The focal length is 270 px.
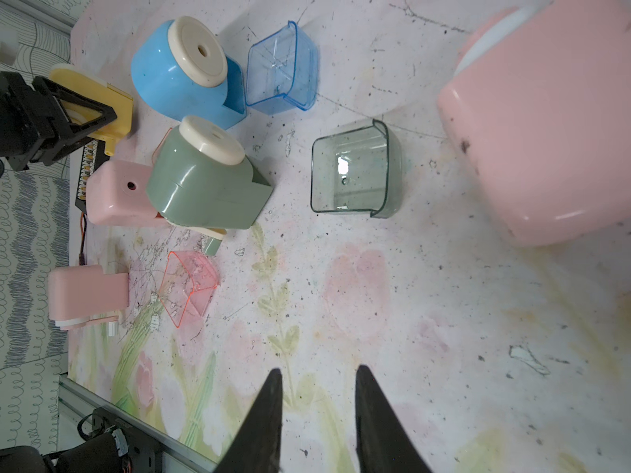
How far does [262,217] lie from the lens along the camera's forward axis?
0.829ft

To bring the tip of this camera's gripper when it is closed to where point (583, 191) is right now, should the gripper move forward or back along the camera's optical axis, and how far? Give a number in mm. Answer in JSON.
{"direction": "back", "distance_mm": 20}

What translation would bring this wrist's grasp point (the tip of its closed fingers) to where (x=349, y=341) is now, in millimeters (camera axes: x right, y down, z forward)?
(25, 25, 105)

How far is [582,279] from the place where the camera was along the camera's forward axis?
13.2cm

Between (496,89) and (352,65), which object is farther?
(352,65)

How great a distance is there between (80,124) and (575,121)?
45.8 cm

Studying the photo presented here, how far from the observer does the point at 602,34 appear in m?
0.07

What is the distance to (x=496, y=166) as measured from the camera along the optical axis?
89mm

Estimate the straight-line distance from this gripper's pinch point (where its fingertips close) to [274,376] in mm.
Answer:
17

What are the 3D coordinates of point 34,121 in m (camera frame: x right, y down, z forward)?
(-0.292, -0.111, 0.273)

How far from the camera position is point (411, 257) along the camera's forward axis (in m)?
0.18

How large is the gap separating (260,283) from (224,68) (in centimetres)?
18.2

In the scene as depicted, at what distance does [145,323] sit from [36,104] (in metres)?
0.27

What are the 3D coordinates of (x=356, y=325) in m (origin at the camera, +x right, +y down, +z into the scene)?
(0.030, 0.061, 0.198)

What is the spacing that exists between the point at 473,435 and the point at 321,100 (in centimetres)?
24.0

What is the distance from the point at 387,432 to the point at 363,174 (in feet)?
0.52

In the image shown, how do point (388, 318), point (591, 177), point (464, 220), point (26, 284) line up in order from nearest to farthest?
point (591, 177)
point (464, 220)
point (388, 318)
point (26, 284)

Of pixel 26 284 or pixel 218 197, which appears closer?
pixel 218 197

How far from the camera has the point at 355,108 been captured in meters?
0.20

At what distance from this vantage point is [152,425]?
0.35 meters

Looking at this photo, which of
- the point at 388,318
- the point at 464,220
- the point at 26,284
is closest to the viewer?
the point at 464,220

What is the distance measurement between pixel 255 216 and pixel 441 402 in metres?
0.20

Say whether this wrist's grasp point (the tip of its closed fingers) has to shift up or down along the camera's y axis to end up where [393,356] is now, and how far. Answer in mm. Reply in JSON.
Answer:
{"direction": "down", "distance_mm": 27}

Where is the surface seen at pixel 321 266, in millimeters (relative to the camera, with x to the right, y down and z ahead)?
(5, 22, 215)

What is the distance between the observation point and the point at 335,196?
210 mm

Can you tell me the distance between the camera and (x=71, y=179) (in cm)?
55.6
